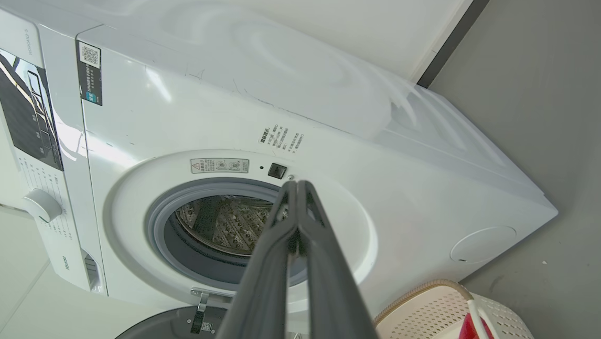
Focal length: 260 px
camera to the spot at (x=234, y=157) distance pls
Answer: 13.8 in
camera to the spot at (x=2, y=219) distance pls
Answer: 40.1 in
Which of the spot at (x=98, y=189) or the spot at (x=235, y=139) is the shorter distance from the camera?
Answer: The spot at (x=235, y=139)
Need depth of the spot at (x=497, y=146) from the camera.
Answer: 23.2 in
